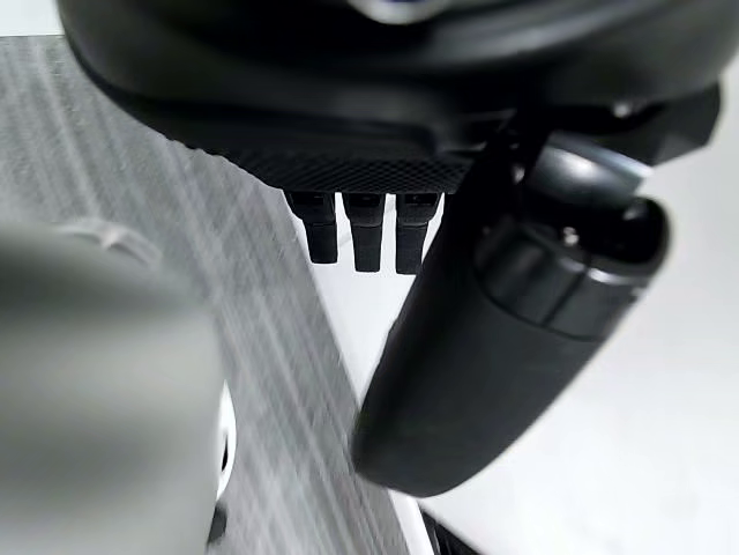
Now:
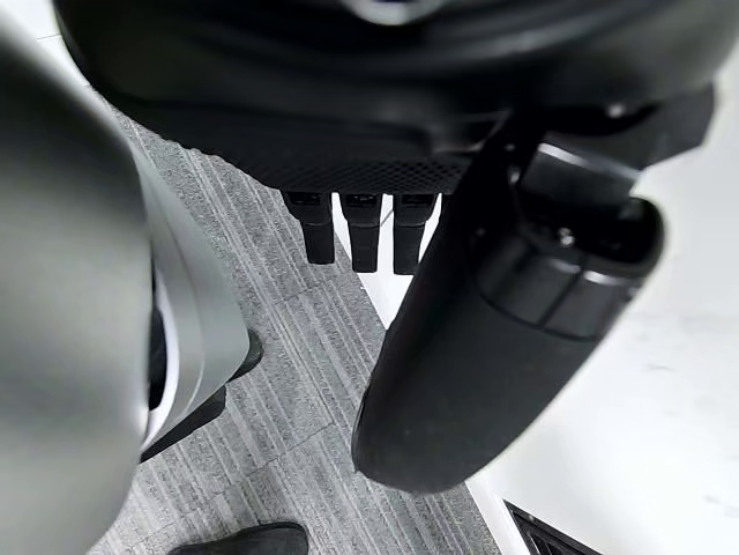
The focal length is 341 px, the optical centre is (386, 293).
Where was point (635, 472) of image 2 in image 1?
[511, 500]
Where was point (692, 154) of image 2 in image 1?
hidden
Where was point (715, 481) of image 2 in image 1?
[566, 519]
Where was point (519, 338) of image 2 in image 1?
on the gripper
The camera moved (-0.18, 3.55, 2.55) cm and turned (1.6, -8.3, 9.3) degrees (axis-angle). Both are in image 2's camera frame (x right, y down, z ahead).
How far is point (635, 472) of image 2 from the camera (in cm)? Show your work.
Same point in image 1: (511, 500)
Lens distortion: small
Without the rotation = (511, 500) rotated by (-1.6, 8.3, -9.3) degrees = (610, 500)
Parallax in y = 500 - 472 = 28 px
Pixels from centre = 500 - 293 = 207 px
Depth = (focal length * move down - pixels from centre * move ahead) / parallax = (341 * 3.55 - 207 * 2.55) / 28 = (1210.55 - 527.85) / 28 = 682.7 / 28 = 24.4 cm
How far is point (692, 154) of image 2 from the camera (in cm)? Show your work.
Same point in image 1: hidden, so can't triangulate
Estimated depth ≈ 14.3 cm
